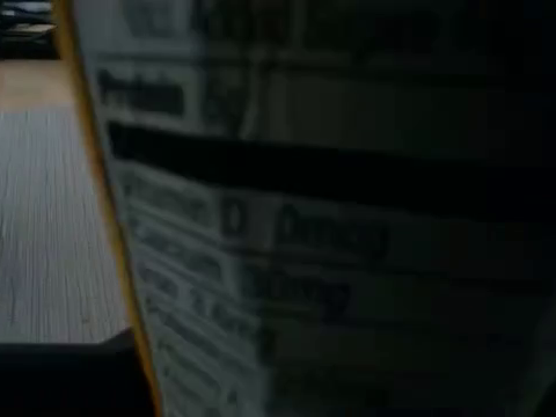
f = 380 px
Is the spot at pixel (x=17, y=321) nearer to the camera than the spot at pixel (x=60, y=71), or the other way round? Reply in plain English.
Going with the spot at pixel (x=17, y=321).
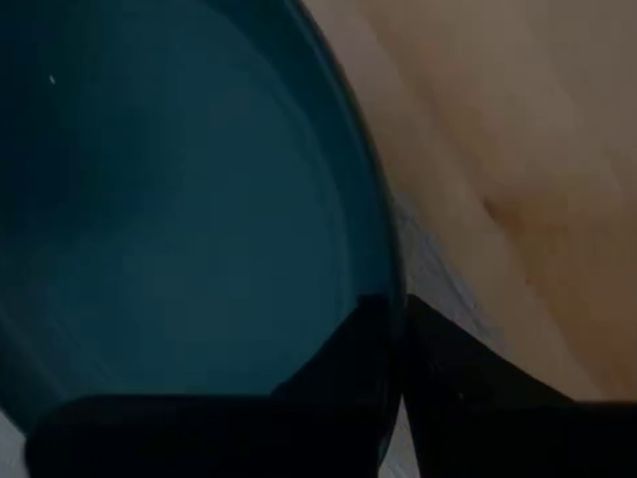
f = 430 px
Is the spot at pixel (x=550, y=84) nearer to the camera than the spot at pixel (x=11, y=332), or the other way round? Reply in plain English.
Going with the spot at pixel (x=550, y=84).
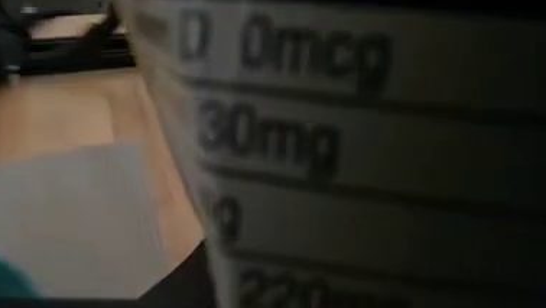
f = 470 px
Is the spot at pixel (x=48, y=112) nearer to the camera than the spot at pixel (x=15, y=177), or the other way round? Reply in plain English.
Going with the spot at pixel (x=15, y=177).
